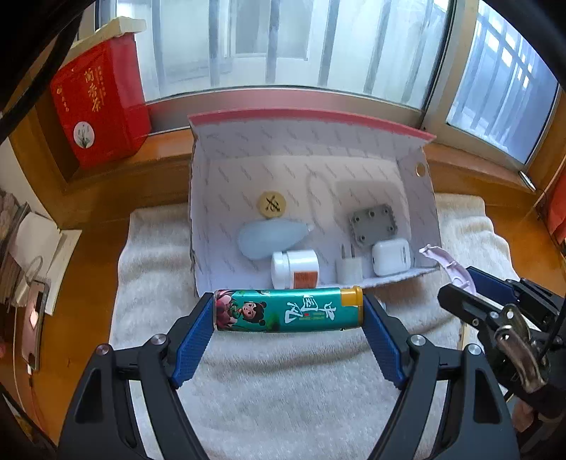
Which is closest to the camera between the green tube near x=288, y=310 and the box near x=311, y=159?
the green tube

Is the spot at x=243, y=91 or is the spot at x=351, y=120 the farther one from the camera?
the spot at x=243, y=91

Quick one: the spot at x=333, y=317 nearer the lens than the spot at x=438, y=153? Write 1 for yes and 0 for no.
1

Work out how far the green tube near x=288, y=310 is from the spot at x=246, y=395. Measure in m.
approximately 0.136 m

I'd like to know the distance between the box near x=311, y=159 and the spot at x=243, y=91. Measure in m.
approximately 0.185 m

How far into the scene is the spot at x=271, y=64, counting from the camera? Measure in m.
approximately 0.348 m

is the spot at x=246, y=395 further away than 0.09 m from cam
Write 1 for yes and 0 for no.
1

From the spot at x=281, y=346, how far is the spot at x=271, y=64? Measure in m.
approximately 0.491 m

